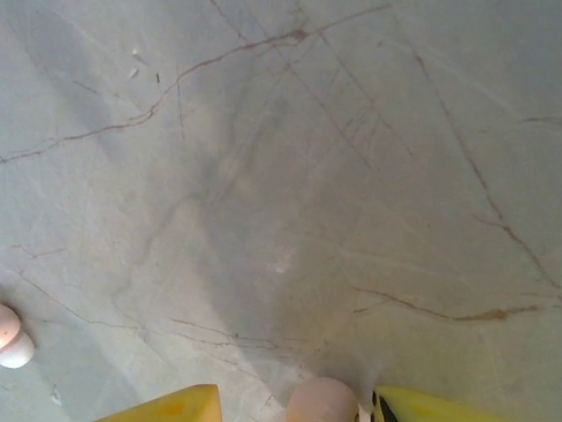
How far is the spot at pixel (x=119, y=228) to the spot at pixel (x=185, y=93) (cm)? No need to be exact. Spell it out.
four centimetres
nearer the camera? the spot at pixel (x=98, y=409) or the spot at pixel (x=126, y=70)
the spot at pixel (x=126, y=70)
Find the depth of the spot at pixel (x=119, y=228). [cm] No need to be exact. Spell it out.
eleven centimetres
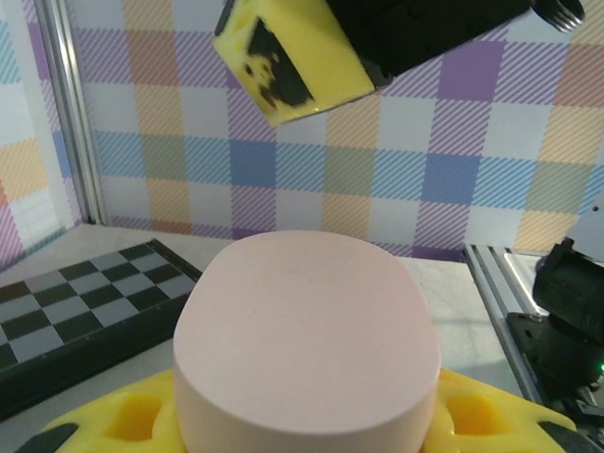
How far is the spot at pixel (x=489, y=357) to the spot at pixel (x=562, y=179) (cm)? No need to be exact. Spell it out.
thirty-seven centimetres
nearer the camera? the spot at pixel (x=243, y=328) or the spot at pixel (x=562, y=179)
the spot at pixel (x=243, y=328)
Find the depth of the spot at pixel (x=182, y=122). [cm] No need to be exact. Spell it out.
seventy-three centimetres
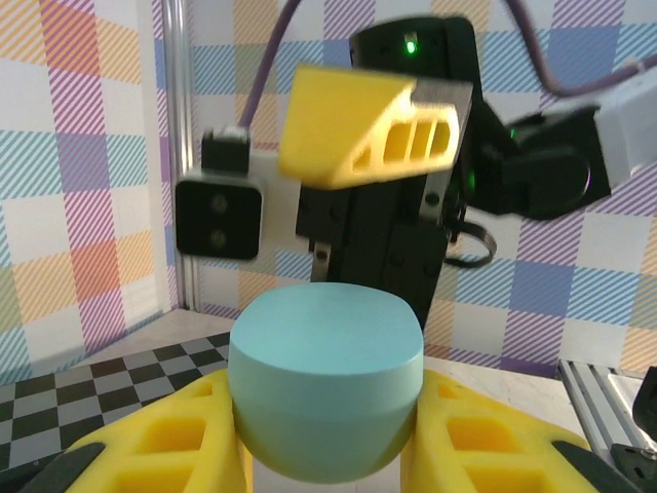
How far is the spot at pixel (x=636, y=121) to the spot at pixel (x=233, y=442) (cm)? No need to be exact. Spell it out.
twenty-eight centimetres
nearer the camera? the spot at pixel (x=32, y=27) or the spot at pixel (x=233, y=442)
the spot at pixel (x=233, y=442)
Find the depth of the spot at pixel (x=535, y=378). [cm] No need to be exact. Spell it out.
sixty-one centimetres
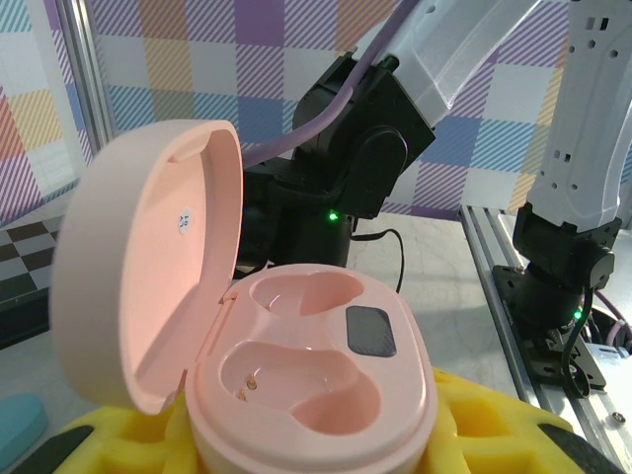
How far is the spot at pixel (x=490, y=28) to the spot at pixel (x=239, y=339) (cm)? No need to be exact. Spell it out.
twenty-three centimetres
nearer the camera? the spot at pixel (x=490, y=28) or the spot at pixel (x=47, y=450)
the spot at pixel (x=47, y=450)
Find the depth of the spot at pixel (x=248, y=185). [cm] No need to be exact. Spell it out.
twenty-three centimetres
